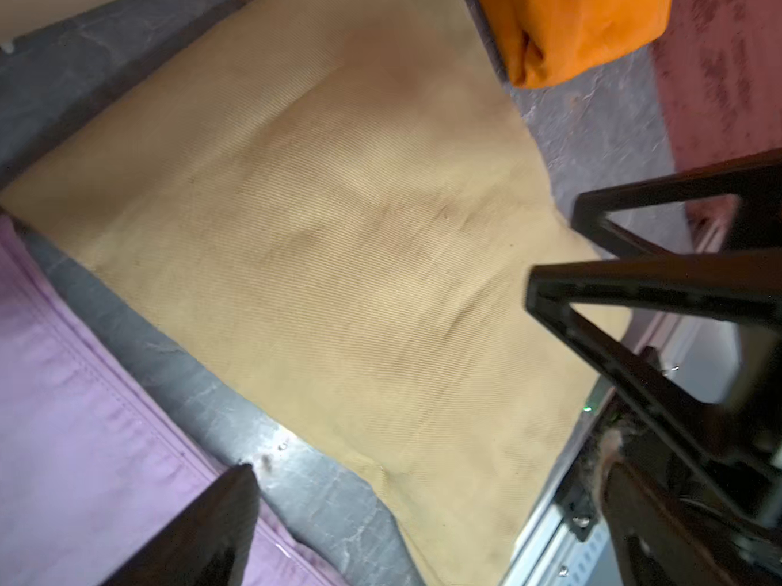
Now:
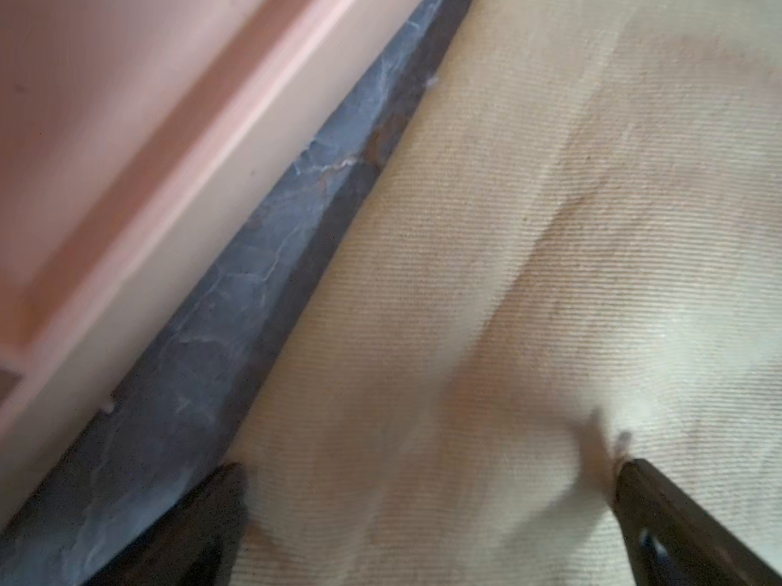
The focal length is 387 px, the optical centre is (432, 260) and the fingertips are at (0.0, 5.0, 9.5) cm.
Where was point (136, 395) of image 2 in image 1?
[34, 52]
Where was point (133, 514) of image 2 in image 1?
[2, 130]
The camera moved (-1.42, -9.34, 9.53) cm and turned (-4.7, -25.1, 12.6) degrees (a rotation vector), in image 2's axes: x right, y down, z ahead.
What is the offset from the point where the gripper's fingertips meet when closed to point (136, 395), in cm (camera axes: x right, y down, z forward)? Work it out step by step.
In image 1: (34, 52)
Lens distortion: small, but non-square pixels can throw off triangulation
Estimated depth: about 9.9 cm
Right of the camera: about -7.6 cm
Down from the camera: about 3.2 cm
Offset = (right, down, depth) - fingertips = (-7.6, 3.2, 9.9) - (0.0, 5.0, 9.5) = (-7.6, -1.8, 0.4) cm
Between the fingers? no
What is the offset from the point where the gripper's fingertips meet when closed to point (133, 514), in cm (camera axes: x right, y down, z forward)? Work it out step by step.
In image 1: (2, 130)
Lens distortion: small, but non-square pixels can throw off triangulation
Estimated depth: about 10.0 cm
Right of the camera: about -7.7 cm
Down from the camera: about 6.2 cm
Offset = (right, down, depth) - fingertips = (-7.7, 6.2, 10.0) - (0.0, 5.0, 9.5) = (-7.7, 1.2, 0.5) cm
Between the fingers? no
